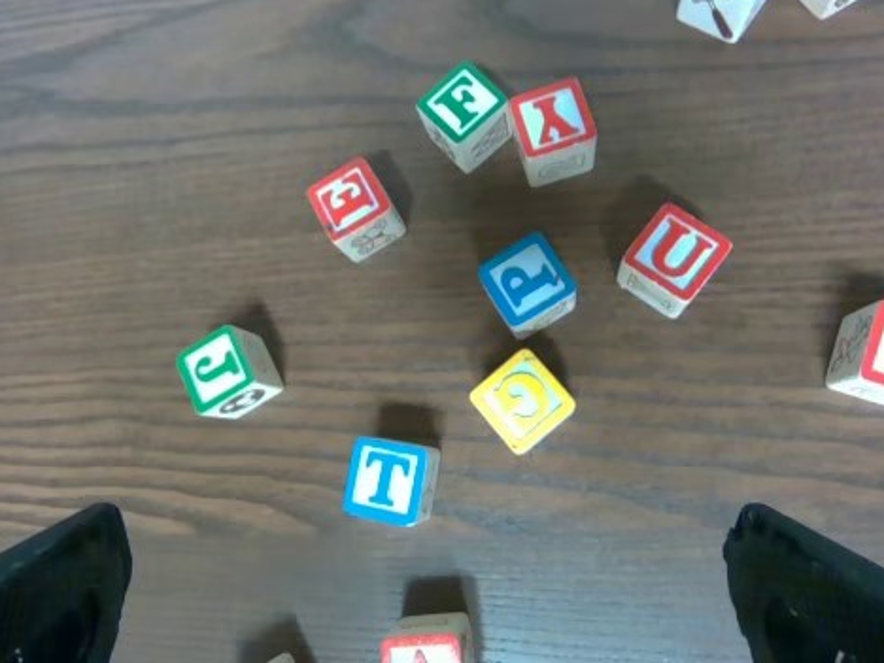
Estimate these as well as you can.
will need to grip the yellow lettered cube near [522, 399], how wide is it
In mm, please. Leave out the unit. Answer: 30
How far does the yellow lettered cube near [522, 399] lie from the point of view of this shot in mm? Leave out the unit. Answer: 235
